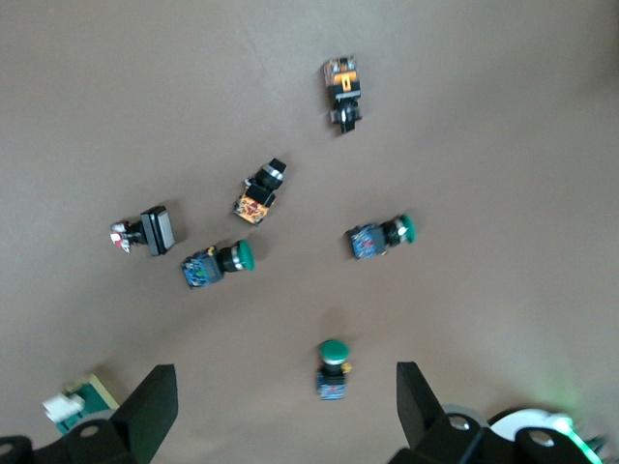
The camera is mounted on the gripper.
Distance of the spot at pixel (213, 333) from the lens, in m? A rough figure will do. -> 0.48 metres.
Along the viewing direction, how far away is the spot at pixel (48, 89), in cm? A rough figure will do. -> 38 centimetres.
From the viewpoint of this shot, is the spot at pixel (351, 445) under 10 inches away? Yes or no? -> No.
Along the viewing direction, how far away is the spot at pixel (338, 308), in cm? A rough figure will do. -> 50 centimetres.
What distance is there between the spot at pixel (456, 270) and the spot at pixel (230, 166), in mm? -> 331 millimetres.
